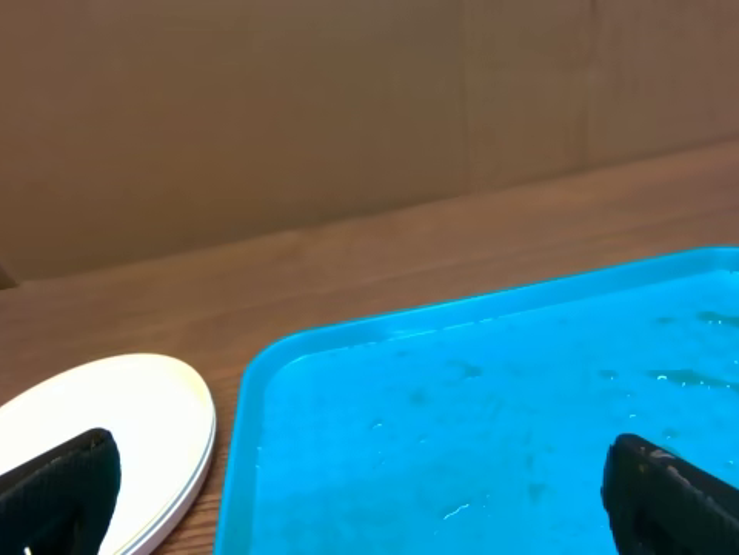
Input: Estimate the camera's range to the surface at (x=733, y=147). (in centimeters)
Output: 59.5 cm
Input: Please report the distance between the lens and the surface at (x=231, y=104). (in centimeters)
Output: 54.8 cm
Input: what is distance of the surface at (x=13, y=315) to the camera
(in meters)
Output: 0.546 m
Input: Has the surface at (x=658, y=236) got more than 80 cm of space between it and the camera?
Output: No
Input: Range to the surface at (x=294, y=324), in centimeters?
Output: 43.5 cm
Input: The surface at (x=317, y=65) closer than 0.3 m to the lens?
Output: No
